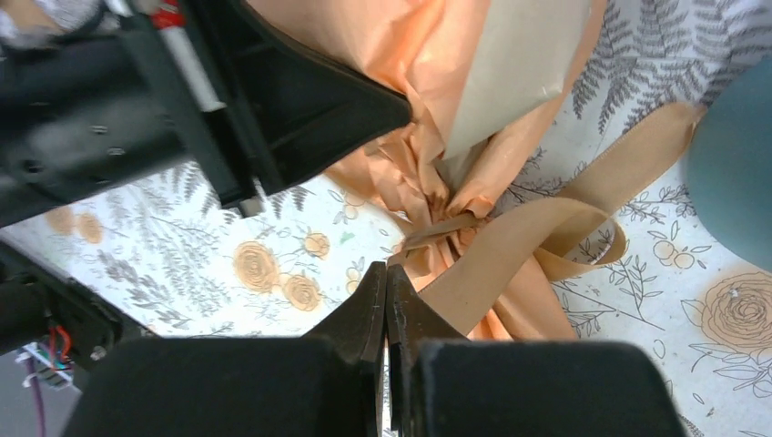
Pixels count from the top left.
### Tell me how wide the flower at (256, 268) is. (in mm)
38 millimetres

